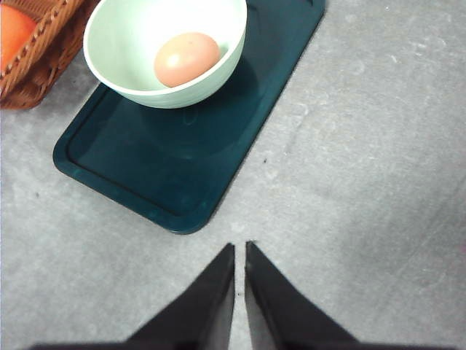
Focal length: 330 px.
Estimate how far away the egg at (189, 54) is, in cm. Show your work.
Real size ≈ 5.7 cm
Edge pixels: (156, 75), (214, 40)
Size in the image = √((214 - 156)² + (75 - 40)²) = 68 px
Distance from the camera = focal length · real size / size in the image = 330 · 5.7 / 68 = 27.7 cm
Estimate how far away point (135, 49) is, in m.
0.303
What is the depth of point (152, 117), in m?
0.304
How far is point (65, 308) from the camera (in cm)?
25.8
